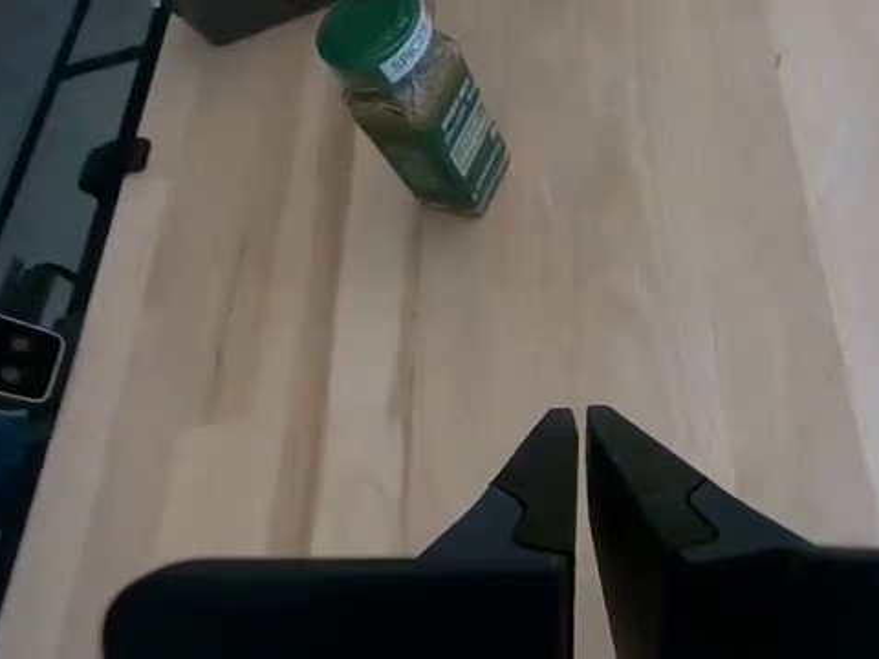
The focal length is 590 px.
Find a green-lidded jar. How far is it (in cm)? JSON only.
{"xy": [416, 92], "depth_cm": 23.7}
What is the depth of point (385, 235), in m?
0.324
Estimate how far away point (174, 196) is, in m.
0.387
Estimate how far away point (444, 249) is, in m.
0.309
